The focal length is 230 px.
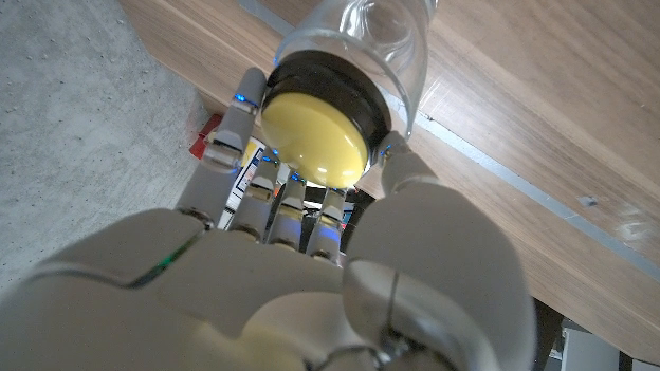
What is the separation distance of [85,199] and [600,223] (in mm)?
850

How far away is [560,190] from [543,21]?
0.629 ft

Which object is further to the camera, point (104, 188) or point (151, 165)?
point (151, 165)

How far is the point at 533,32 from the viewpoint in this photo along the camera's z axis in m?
0.166

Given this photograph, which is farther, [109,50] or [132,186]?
[132,186]

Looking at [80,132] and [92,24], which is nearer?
[92,24]

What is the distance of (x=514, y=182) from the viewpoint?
289 millimetres

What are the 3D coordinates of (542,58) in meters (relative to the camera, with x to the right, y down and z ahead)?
(0.154, -0.085, 0.176)

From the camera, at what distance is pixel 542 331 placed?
685mm

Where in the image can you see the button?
(314,127)

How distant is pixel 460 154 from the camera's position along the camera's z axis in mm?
292

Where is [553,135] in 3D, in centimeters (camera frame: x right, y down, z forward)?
(20.4, -4.2, 21.9)

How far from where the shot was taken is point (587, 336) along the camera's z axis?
1442 mm

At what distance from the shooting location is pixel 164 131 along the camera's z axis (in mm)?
615

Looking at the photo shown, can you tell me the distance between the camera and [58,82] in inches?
13.20

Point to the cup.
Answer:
(383,39)

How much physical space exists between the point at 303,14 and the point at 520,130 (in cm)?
23.5

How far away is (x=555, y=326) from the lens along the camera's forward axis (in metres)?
0.670

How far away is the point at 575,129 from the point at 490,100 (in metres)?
0.071
